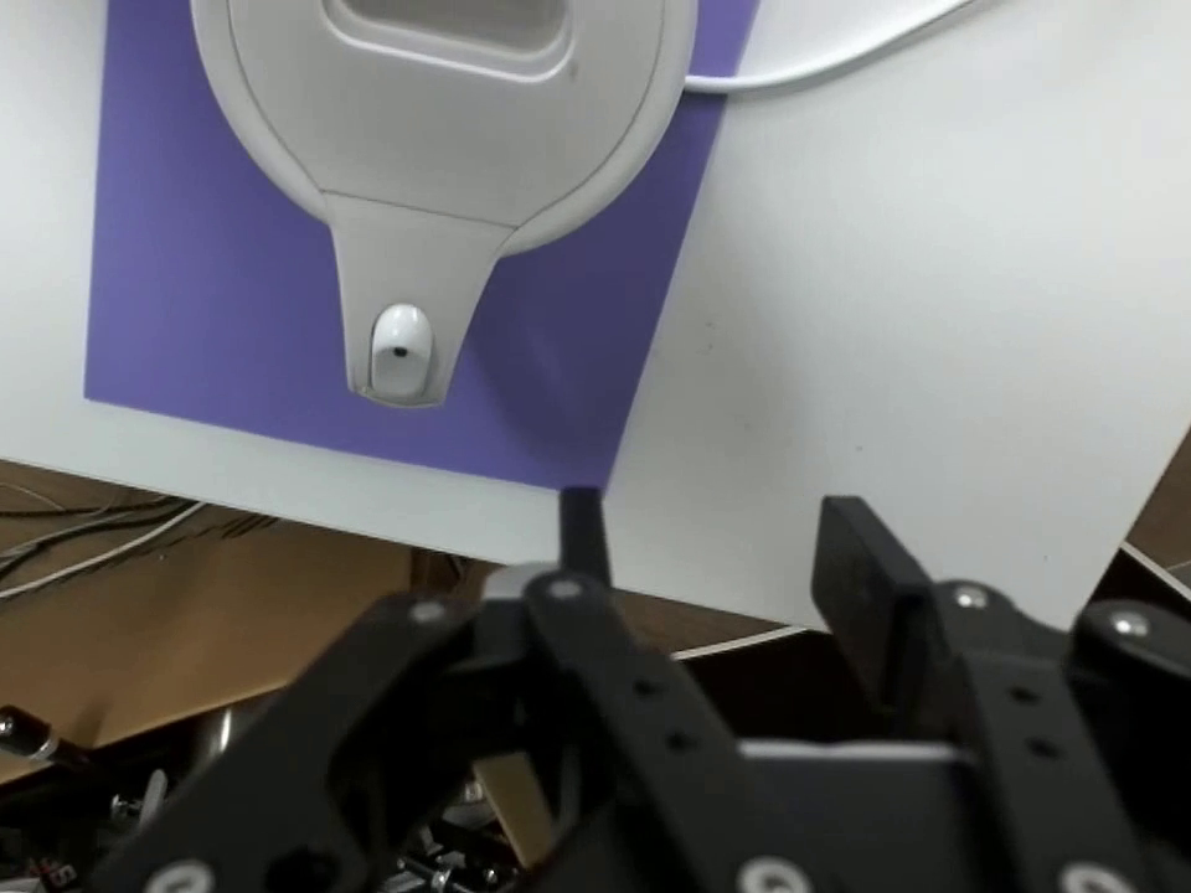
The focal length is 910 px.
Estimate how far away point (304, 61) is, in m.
0.22
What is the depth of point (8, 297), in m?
0.41
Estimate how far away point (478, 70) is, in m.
0.22
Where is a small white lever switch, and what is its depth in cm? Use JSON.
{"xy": [401, 350], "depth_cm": 25.9}
